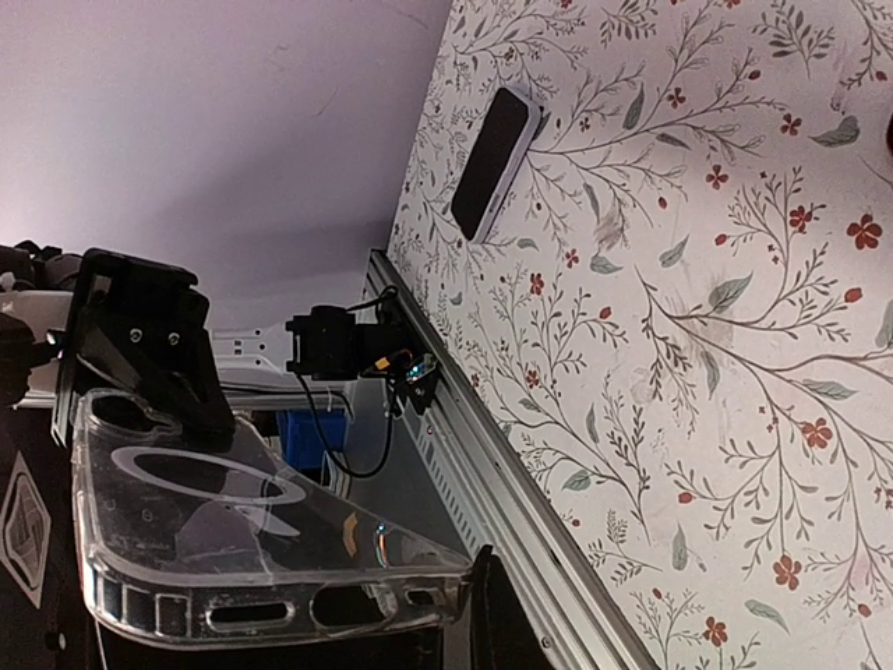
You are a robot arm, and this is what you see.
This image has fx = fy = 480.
Query: Which direction in the picture, right or left, would the black phone travel if it were pushed directly toward the gripper?
A. left B. right
Result: A. left
Query: Would moving the gripper left in the camera's view bring it closer to the black phone?
A. yes B. no
Result: B. no
Query: Pushing the floral table cover near x=667, y=321 from its left side in the image, would it travel toward the edge or the middle of the photo?
A. the middle B. the edge
Result: B. the edge
